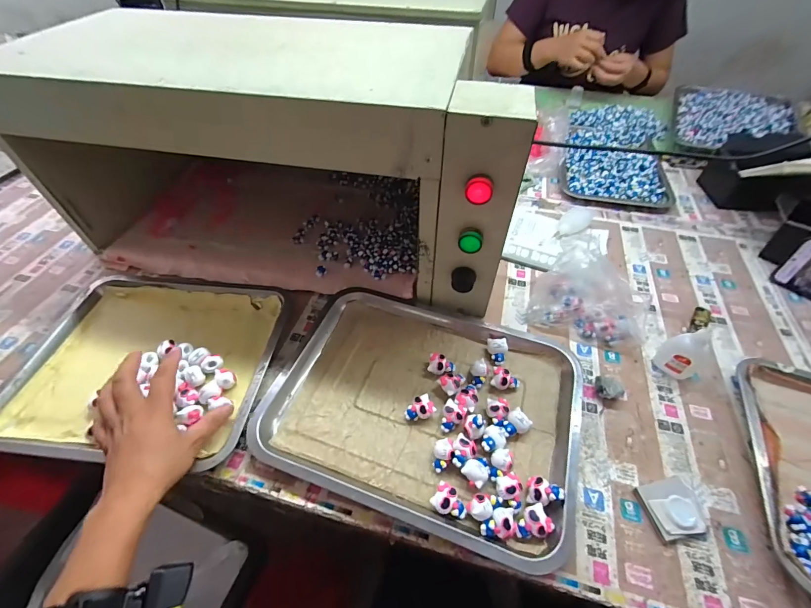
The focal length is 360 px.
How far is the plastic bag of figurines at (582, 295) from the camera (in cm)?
51.1
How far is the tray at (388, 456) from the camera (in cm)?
44.3
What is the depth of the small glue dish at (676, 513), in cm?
37.2
